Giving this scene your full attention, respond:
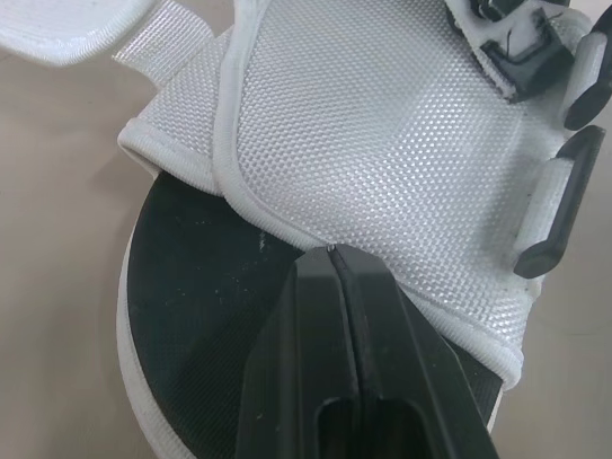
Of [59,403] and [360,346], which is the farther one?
[59,403]

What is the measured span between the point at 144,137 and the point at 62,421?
64 mm

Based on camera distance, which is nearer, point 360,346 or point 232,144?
point 360,346

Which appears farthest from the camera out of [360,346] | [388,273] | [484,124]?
[484,124]

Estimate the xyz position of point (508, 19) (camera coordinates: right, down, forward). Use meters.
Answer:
(0.048, -0.050, 0.107)

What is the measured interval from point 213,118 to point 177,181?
1.8cm

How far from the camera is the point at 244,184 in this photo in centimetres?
9.6

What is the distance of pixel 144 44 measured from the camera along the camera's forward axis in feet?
0.386

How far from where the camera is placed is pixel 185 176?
0.103 m

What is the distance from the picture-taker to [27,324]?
3.82 inches

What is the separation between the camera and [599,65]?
0.102m

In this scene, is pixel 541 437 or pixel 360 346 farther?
pixel 541 437

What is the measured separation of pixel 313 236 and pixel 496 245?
39 millimetres

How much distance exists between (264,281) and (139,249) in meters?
0.032

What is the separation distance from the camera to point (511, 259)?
9.4cm

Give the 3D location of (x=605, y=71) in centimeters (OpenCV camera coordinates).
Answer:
(6.7, -3.5, 10.1)

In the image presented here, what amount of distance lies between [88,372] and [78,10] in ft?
0.300

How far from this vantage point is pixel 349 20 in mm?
115

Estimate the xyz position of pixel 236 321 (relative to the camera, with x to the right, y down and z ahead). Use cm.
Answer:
(-1.5, 2.0, 9.5)

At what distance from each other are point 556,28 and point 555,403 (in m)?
0.093

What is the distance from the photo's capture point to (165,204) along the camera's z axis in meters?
0.110

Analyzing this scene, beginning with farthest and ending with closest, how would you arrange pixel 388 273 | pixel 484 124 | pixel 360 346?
pixel 484 124, pixel 388 273, pixel 360 346

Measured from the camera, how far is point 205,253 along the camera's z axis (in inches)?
4.13
